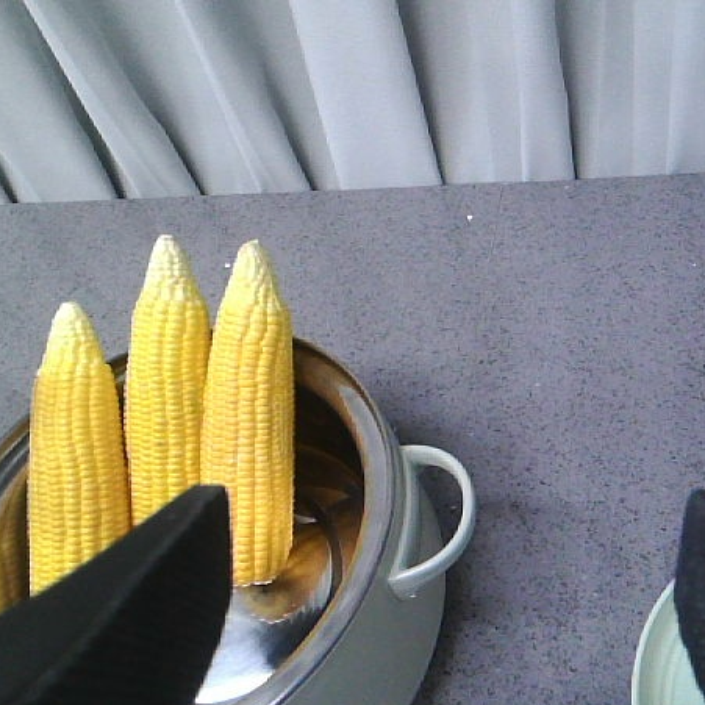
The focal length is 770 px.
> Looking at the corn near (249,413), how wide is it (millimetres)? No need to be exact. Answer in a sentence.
The corn near (249,413) is roughly 45 millimetres across.
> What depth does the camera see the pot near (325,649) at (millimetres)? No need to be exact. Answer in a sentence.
The distance from the camera to the pot near (325,649) is 321 millimetres.
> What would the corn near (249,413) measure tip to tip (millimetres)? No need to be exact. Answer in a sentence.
The object referred to as the corn near (249,413) is roughly 177 millimetres long.
